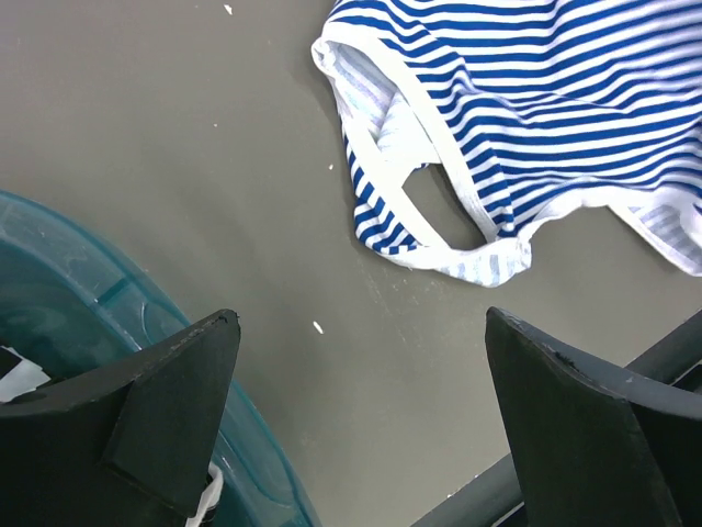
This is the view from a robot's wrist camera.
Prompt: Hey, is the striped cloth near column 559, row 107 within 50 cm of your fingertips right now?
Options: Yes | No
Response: Yes

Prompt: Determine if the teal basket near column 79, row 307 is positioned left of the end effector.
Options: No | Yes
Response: Yes

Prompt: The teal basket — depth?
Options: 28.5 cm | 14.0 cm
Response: 14.0 cm

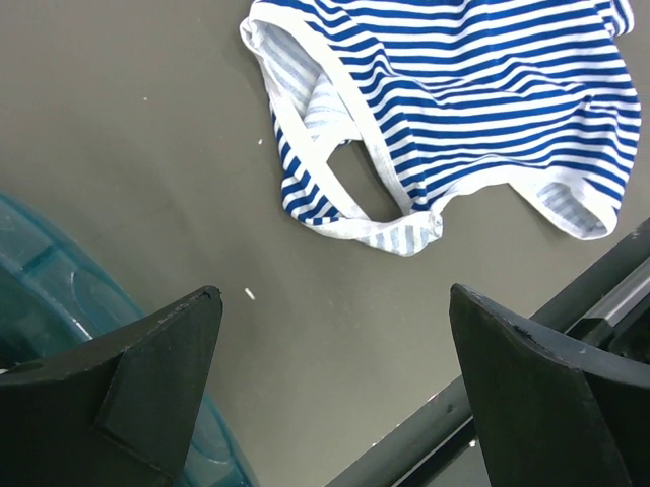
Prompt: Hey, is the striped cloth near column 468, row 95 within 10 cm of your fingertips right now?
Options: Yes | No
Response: No

